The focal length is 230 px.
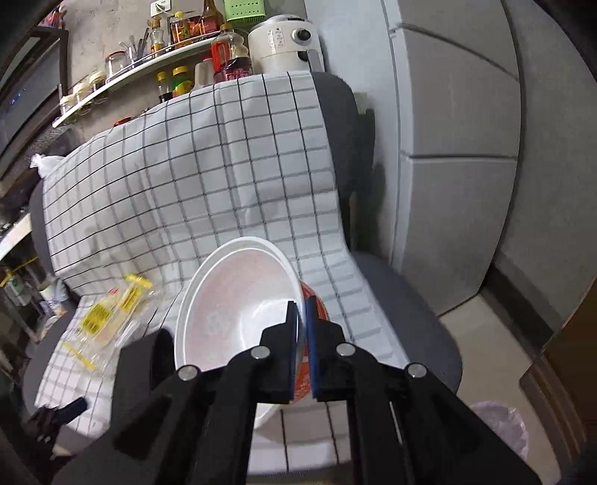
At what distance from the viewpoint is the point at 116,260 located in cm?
36.5

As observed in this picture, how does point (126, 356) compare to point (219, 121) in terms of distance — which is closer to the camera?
point (126, 356)

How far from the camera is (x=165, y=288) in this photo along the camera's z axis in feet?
1.35

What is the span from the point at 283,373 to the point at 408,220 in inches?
18.05

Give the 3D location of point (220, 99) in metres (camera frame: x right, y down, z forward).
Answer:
(-0.136, -0.269, 0.324)

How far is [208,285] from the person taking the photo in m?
0.17

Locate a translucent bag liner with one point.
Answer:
[503, 422]

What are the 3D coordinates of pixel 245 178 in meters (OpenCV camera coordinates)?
(-0.090, -0.124, 0.372)

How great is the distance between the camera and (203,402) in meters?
0.06

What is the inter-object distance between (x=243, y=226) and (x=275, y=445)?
1.141ft

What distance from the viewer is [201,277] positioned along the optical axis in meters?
0.17

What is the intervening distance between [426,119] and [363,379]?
446 mm

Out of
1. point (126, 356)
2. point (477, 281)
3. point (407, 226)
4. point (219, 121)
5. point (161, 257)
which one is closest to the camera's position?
point (126, 356)

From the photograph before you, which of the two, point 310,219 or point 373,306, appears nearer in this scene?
point 373,306

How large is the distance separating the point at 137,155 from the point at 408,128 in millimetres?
494

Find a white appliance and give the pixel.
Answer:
(279, 40)

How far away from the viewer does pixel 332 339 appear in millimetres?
87

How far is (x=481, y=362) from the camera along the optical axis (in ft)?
1.79

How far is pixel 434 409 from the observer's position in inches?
1.80
